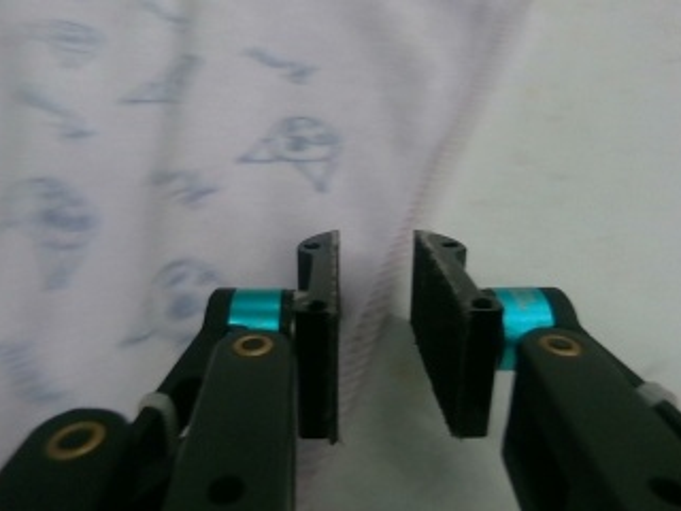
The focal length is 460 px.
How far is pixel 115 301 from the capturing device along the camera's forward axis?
114 millimetres

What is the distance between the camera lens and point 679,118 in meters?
0.149

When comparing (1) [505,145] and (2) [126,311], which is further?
(1) [505,145]

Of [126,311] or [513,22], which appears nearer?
[126,311]

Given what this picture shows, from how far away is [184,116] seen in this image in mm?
145

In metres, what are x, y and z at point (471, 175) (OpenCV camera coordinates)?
(0.038, -0.023, 0.135)

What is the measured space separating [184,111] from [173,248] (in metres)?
0.051

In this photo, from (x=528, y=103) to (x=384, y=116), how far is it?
48 millimetres

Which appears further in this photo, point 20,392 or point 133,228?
point 133,228

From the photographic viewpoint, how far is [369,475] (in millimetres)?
95

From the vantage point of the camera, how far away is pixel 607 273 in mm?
120

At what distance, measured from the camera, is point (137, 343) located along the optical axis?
108mm

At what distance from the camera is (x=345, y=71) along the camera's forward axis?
15.7cm

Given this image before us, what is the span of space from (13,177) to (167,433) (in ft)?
0.370

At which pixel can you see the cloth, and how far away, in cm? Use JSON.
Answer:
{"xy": [39, 192], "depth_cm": 13.0}

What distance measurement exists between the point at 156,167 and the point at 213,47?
0.056 meters

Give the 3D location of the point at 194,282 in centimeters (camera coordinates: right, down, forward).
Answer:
(-3.7, 0.7, 11.6)

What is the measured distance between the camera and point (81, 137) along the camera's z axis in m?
0.140
